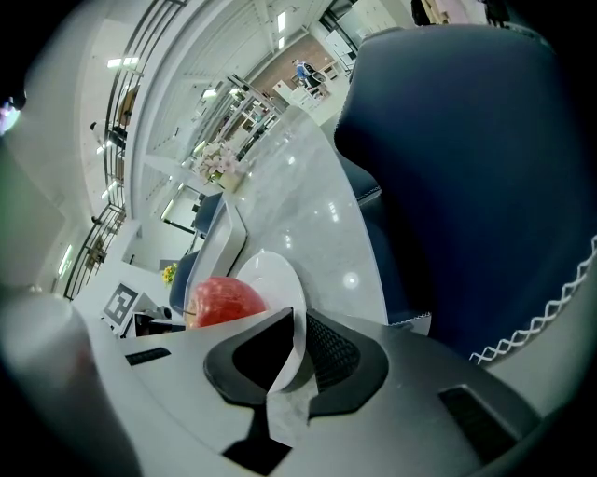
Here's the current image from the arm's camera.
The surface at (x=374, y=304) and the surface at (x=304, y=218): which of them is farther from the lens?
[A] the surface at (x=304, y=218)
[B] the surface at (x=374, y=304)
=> [A]
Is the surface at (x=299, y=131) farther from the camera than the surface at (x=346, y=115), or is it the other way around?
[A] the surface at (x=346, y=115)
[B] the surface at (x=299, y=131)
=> [B]
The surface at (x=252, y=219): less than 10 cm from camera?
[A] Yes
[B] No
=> [B]
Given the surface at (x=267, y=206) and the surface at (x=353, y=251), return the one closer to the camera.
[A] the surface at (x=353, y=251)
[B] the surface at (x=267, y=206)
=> [A]
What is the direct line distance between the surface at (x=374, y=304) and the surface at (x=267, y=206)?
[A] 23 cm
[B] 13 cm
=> [A]
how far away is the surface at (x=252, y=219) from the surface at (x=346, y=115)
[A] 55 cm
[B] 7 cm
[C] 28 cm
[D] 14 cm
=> [C]
